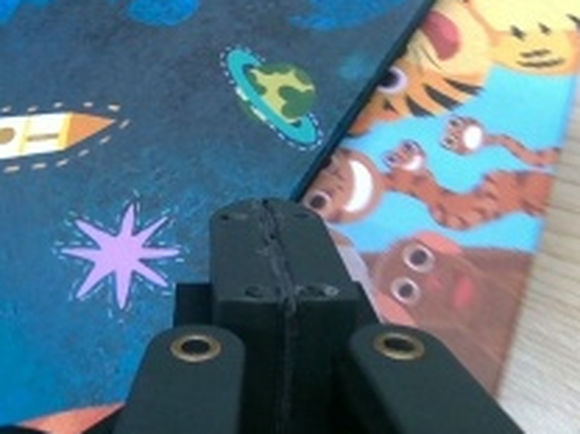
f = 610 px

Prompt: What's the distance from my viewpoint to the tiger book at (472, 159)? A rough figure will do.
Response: 13 centimetres

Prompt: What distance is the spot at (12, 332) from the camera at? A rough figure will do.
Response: 9 centimetres

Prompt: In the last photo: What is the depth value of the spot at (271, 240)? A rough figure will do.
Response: 9 centimetres

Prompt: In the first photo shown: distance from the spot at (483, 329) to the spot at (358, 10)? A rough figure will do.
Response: 7 centimetres

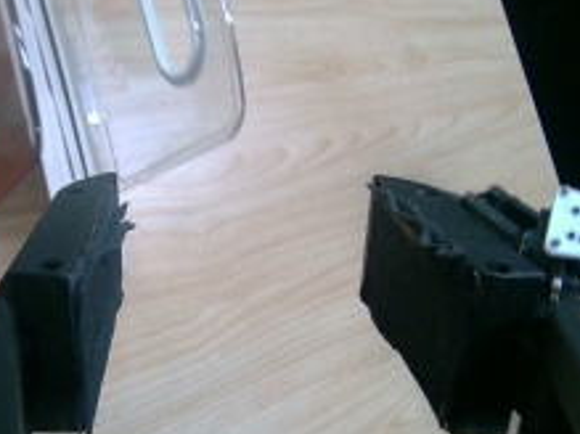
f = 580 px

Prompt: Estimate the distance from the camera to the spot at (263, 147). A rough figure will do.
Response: 43 centimetres

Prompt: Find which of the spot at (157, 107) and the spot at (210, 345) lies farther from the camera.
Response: the spot at (210, 345)

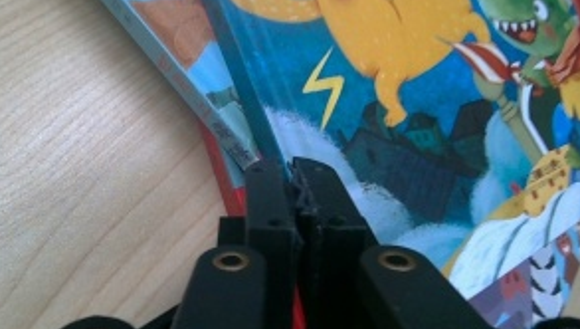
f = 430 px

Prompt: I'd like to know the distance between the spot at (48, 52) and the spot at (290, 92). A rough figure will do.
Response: 7 centimetres

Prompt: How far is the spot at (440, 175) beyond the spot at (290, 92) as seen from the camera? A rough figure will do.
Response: 2 centimetres

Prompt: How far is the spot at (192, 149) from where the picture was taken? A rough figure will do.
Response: 14 centimetres

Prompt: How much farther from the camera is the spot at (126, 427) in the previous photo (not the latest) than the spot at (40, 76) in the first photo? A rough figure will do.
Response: 19 centimetres

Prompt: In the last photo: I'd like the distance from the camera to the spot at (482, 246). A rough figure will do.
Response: 15 centimetres

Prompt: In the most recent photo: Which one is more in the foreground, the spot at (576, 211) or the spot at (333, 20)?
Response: the spot at (333, 20)

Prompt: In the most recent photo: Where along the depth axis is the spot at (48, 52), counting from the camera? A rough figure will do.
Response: 12 centimetres

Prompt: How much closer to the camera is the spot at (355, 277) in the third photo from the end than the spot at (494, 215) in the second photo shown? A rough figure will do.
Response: 37 centimetres

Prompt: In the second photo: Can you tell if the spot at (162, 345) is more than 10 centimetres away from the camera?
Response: yep

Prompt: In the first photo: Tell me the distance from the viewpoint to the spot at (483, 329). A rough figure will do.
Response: 11 centimetres

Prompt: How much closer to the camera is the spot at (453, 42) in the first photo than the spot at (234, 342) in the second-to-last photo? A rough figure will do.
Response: 24 centimetres

